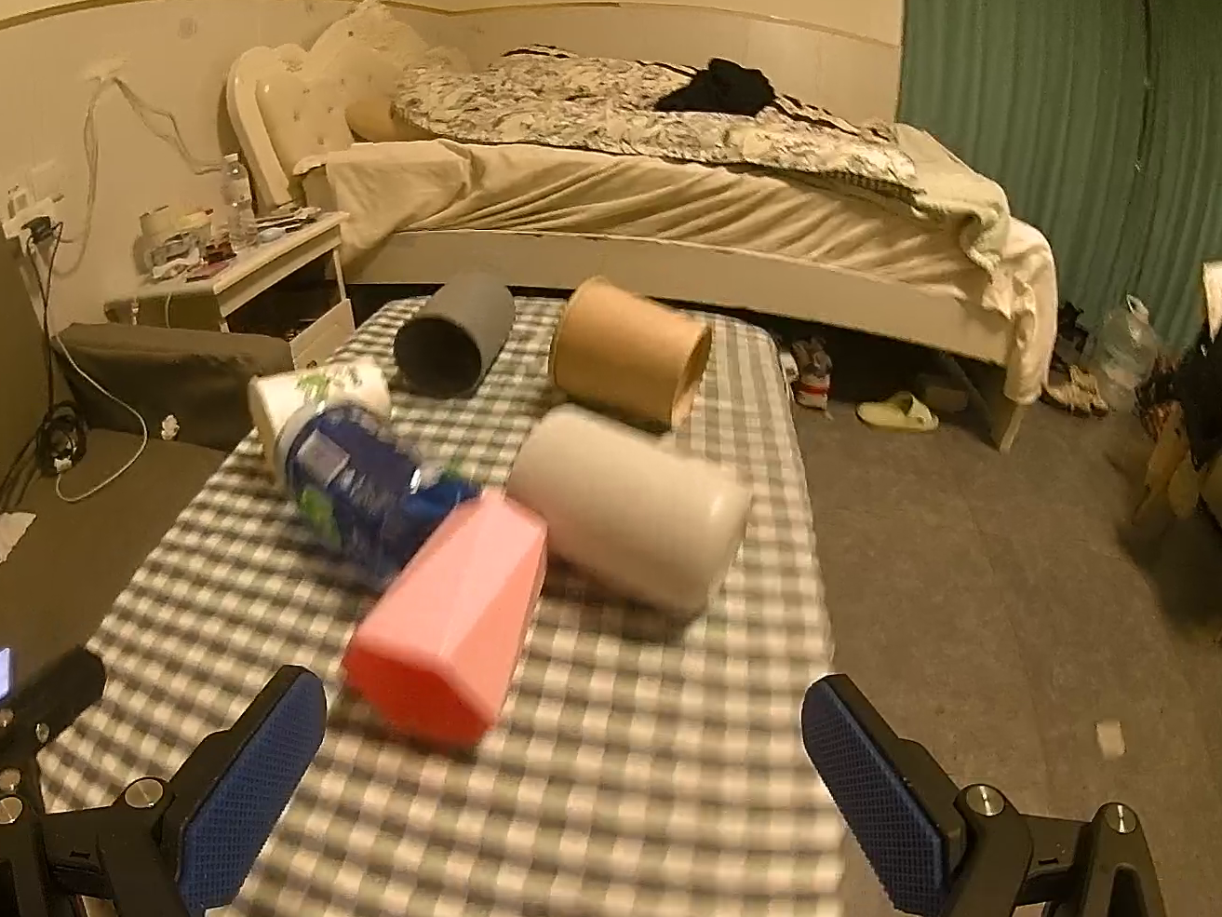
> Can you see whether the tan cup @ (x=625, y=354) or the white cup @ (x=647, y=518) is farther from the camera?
tan cup
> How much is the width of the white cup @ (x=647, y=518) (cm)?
6.9
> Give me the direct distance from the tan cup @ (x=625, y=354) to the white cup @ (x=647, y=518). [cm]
15.0
